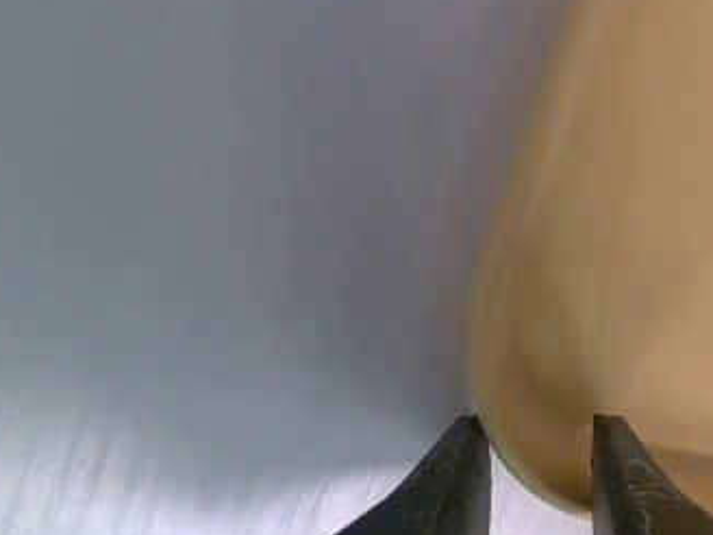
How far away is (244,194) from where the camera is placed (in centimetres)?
13.1

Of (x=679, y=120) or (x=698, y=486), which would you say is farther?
(x=698, y=486)

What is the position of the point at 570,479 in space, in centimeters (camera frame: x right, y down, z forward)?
(3.6, 3.6, 15.3)

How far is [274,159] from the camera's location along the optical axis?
5.12 inches

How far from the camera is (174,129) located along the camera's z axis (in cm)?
12.7

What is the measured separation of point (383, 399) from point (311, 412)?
0.036ft

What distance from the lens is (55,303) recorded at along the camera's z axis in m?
0.131

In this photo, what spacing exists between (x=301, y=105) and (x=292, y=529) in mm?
65

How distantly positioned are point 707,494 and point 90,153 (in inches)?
4.53

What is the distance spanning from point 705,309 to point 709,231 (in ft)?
0.045

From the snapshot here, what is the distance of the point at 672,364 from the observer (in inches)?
5.96

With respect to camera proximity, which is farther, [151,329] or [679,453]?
[679,453]

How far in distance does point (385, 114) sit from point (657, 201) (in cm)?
4.5

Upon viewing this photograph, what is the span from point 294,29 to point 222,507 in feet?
0.231

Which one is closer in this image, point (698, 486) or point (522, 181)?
point (522, 181)

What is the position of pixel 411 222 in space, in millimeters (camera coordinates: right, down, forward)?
(8, -6, 136)

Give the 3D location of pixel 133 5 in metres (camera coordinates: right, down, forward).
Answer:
(-0.026, -0.031, 0.121)

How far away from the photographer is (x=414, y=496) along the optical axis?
4.14 inches

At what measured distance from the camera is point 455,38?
129mm

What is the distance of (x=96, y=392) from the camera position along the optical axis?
0.446ft

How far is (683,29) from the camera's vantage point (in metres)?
0.133
